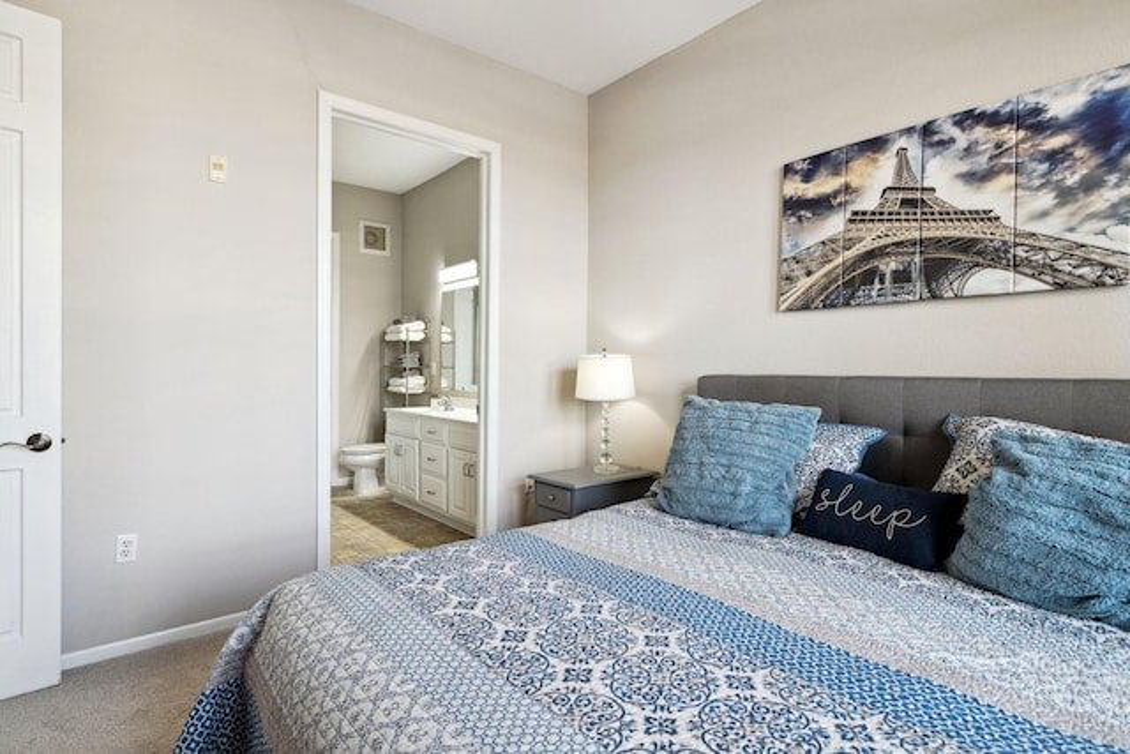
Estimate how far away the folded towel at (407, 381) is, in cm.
524.4
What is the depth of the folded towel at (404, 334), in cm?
525.2
